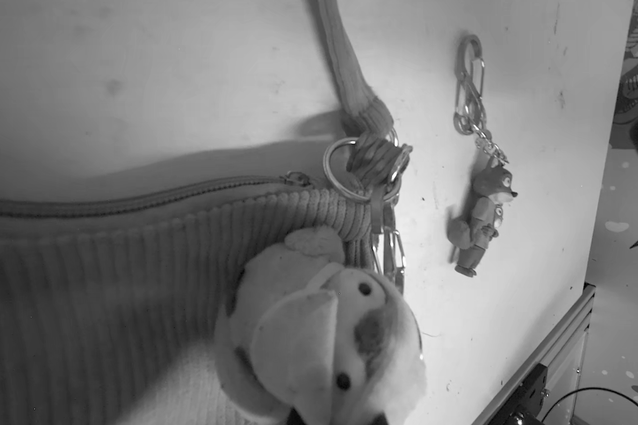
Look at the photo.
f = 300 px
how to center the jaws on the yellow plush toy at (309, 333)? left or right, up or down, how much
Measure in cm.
0.7 centimeters left and 3.0 centimeters up
